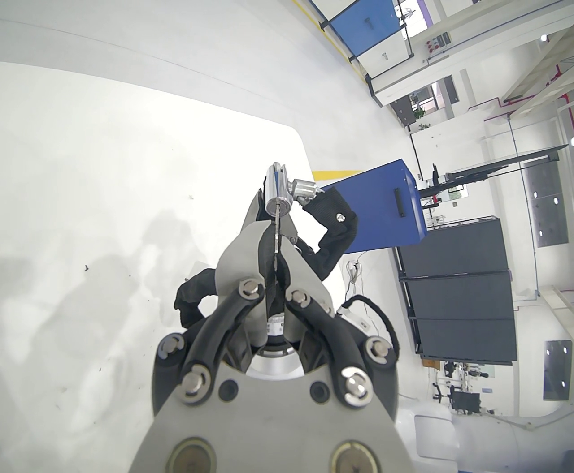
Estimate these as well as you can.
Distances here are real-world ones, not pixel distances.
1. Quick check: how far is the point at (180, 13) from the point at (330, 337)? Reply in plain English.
I get 1.89 m.
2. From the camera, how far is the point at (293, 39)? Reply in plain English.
The point at (293, 39) sits about 2.34 m away.
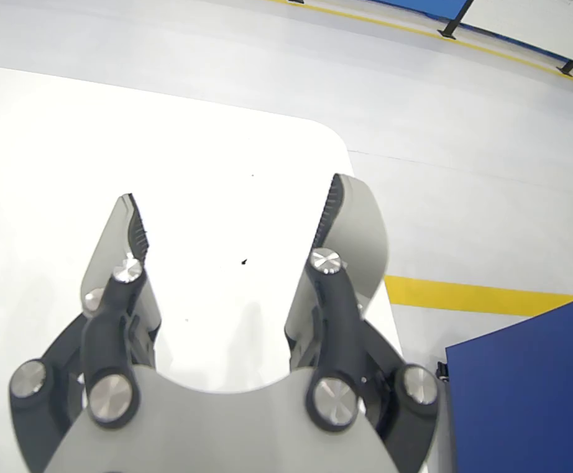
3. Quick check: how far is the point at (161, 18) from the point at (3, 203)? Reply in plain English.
I get 2.07 m.
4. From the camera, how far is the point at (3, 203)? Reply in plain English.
The point at (3, 203) sits about 0.23 m away.
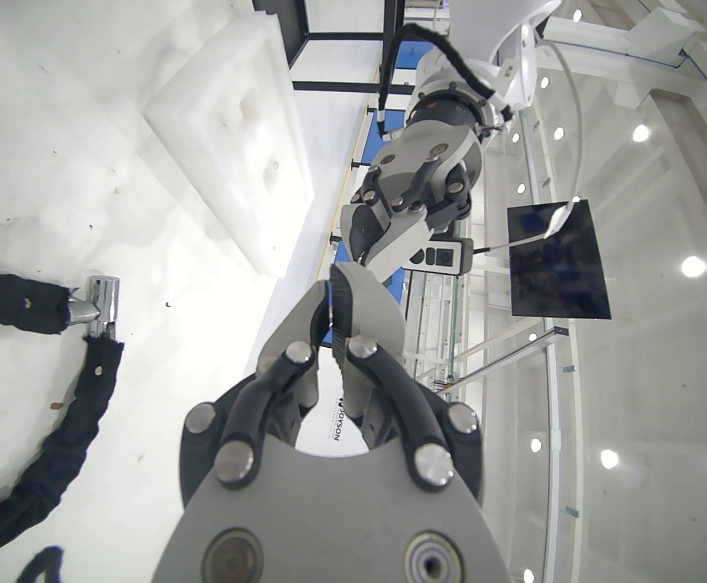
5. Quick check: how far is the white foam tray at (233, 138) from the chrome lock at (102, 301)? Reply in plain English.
I get 0.20 m.
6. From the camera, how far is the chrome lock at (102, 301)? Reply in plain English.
The chrome lock at (102, 301) sits about 0.20 m away.
